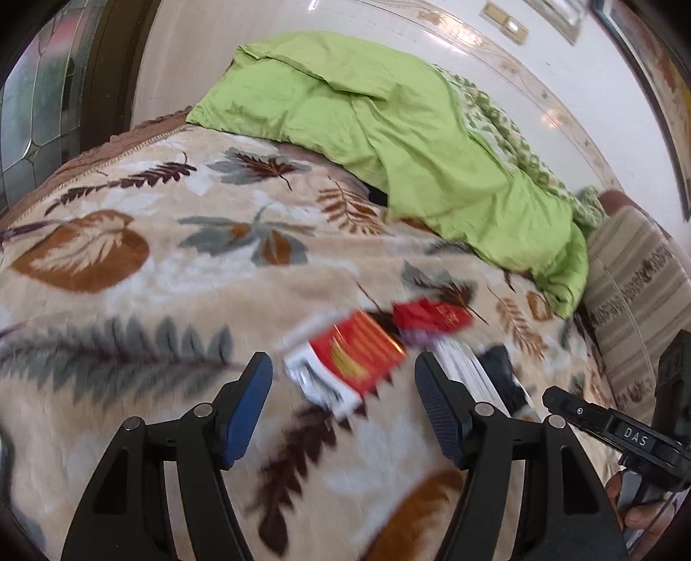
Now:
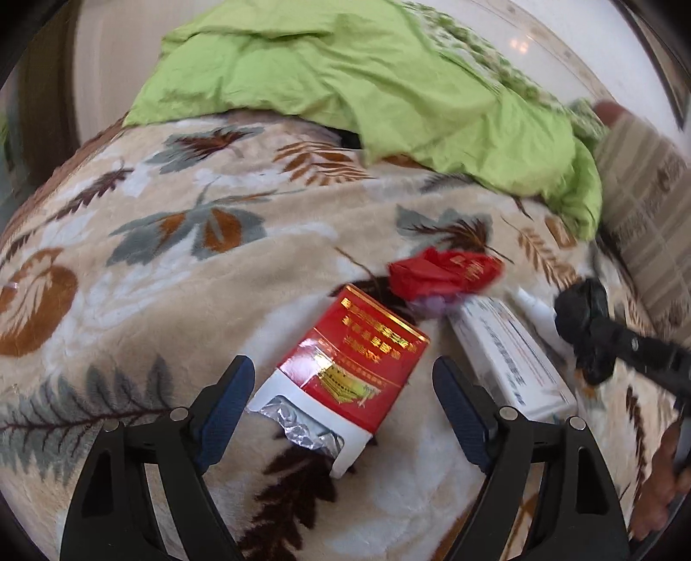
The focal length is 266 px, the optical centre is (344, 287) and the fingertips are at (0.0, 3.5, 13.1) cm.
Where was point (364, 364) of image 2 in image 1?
[363, 358]
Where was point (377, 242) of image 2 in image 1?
[386, 286]
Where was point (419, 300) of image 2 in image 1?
[409, 330]
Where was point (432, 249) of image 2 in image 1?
[424, 299]
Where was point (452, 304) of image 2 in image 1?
[431, 338]
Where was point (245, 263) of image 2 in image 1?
[297, 277]
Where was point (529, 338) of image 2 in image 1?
[486, 377]
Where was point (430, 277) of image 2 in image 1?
[420, 315]
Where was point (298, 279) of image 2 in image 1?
[330, 299]
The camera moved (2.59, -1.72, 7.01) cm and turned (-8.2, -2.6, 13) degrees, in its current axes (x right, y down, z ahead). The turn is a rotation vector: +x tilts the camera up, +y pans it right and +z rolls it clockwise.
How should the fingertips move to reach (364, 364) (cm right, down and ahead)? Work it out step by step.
Match in image 1: (363, 358)
Lens distortion: small
Corrected for the turn = (363, 358) rotated by (8.2, 2.6, -13) degrees = (385, 312)
Parallax in y = 312 − 364 = -52 px
Pixels from centre = 312 − 287 = 25 px
Depth = (focal length × move down − pixels from centre × move ahead) / parallax = (266 × (-1.72) − 25 × 7.01) / (-52) = (-457.52 − 175.25) / (-52) = -632.77 / (-52) = 12.2 cm
Right of the camera = (x − centre x) × depth / focal length = (364 − 344) × 12.2 / 266 = 0.9 cm
Down from the camera = (y − centre y) × depth / focal length = (364 − 287) × 12.2 / 266 = 3.5 cm
Offset = (right, down, depth) − fingertips = (0.9, 3.5, 12.2) − (0.0, 3.5, 13.1) = (0.9, 0.0, -0.9) cm
Between the fingers? yes
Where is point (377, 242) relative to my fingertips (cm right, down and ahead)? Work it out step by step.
Match in image 1: (386, 286)
Lens distortion: small
Corrected for the turn = (386, 286) rotated by (8.2, 2.6, -13) degrees = (393, 237)
Parallax in x = 393 − 377 = 16 px
Pixels from centre = 393 − 344 = 49 px
Depth = (focal length × move right − pixels from centre × move ahead) / parallax = (266 × 2.59 − 49 × 7.01) / 16 = (688.94 − 343.49) / 16 = 345.45 / 16 = 21.6 cm
Right of the camera = (x − centre x) × depth / focal length = (377 − 344) × 21.6 / 266 = 2.7 cm
Down from the camera = (y − centre y) × depth / focal length = (242 − 287) × 21.6 / 266 = -3.7 cm
Offset = (right, down, depth) − fingertips = (2.7, -3.7, 21.6) − (0.0, 3.5, 13.1) = (2.7, -7.2, 8.5) cm
Between the fingers? no
